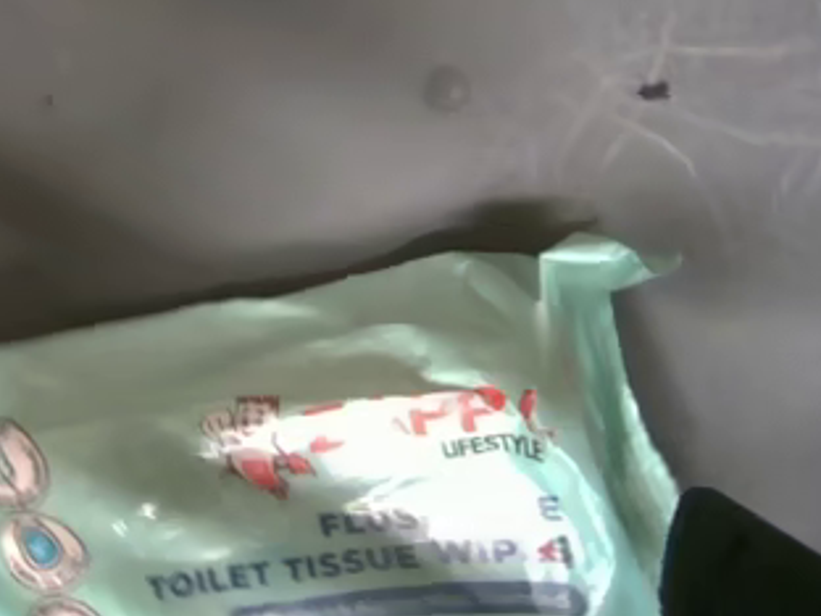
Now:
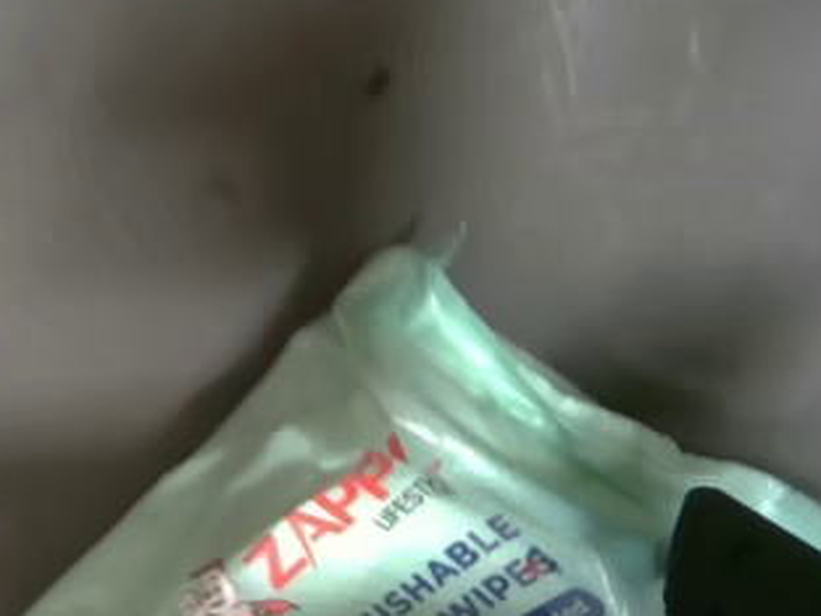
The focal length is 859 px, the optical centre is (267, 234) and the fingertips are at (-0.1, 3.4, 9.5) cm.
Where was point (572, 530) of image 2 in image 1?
[608, 540]
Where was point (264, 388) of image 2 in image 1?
[380, 279]
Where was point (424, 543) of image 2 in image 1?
[469, 484]
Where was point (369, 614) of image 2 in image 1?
[372, 513]
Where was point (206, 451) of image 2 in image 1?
[296, 301]
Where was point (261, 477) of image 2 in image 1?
[350, 352]
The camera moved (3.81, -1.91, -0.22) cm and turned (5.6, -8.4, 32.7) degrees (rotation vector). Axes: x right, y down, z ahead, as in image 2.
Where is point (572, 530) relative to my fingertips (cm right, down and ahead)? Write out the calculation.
Same point in image 1: (608, 540)
Lens distortion: small
Corrected for the turn = (608, 540) rotated by (-5.6, 8.4, -32.7) degrees = (925, 362)
Disparity in x = 925 − 572 = 353 px
Pixels from centre = 925 − 267 = 658 px
Depth = (focal length × move right − pixels from centre × move ahead) ÷ disparity = (859 × 3.81 − 658 × (-0.22)) ÷ 353 = (3272.79 − (-144.76)) ÷ 353 = 3417.55 ÷ 353 = 9.7 cm
Right of the camera = (x − centre x) × depth ÷ focal length = (572 − 267) × 9.7 ÷ 859 = 3.4 cm
Down from the camera = (y − centre y) × depth ÷ focal length = (530 − 234) × 9.7 ÷ 859 = 3.3 cm
Offset = (right, down, depth) − fingertips = (3.4, 3.3, 9.7) − (-0.1, 3.4, 9.5) = (3.5, -0.1, 0.2) cm
Is that point where the fingertips would close? maybe
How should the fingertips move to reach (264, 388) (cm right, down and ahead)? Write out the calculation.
Same point in image 1: (380, 279)
Lens distortion: small
Corrected for the turn = (380, 279) rotated by (-5.6, 8.4, -32.7) degrees = (537, 255)
Disparity in x = 537 − 264 = 273 px
Pixels from centre = 537 − 267 = 270 px
Depth = (focal length × move right − pixels from centre × move ahead) ÷ disparity = (859 × 3.81 − 270 × (-0.22)) ÷ 273 = (3272.79 − (-59.4)) ÷ 273 = 3332.19 ÷ 273 = 12.2 cm
Right of the camera = (x − centre x) × depth ÷ focal length = (264 − 267) × 12.2 ÷ 859 = 0.0 cm
Down from the camera = (y − centre y) × depth ÷ focal length = (388 − 234) × 12.2 ÷ 859 = 2.2 cm
Offset = (right, down, depth) − fingertips = (0.0, 2.2, 12.2) − (-0.1, 3.4, 9.5) = (0.1, -1.2, 2.7) cm
Is that point where the fingertips would close? no
